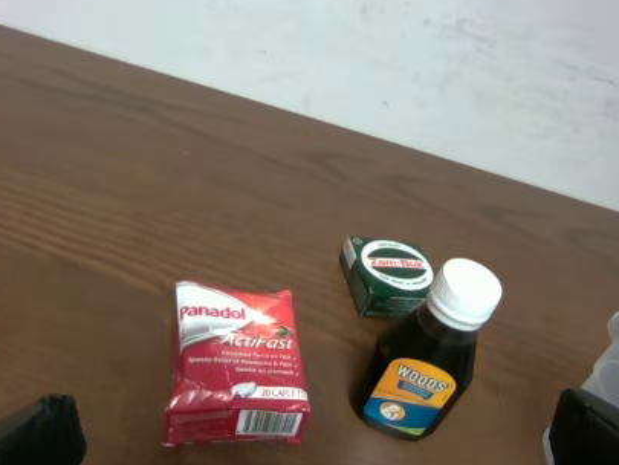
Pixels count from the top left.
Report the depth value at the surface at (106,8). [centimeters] about 59.5 cm
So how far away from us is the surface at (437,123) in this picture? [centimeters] about 60.5 cm
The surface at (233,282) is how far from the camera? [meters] about 0.350 m
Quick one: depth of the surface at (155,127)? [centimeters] about 50.6 cm
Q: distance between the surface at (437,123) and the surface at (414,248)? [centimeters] about 27.3 cm
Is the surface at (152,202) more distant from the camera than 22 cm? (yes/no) yes
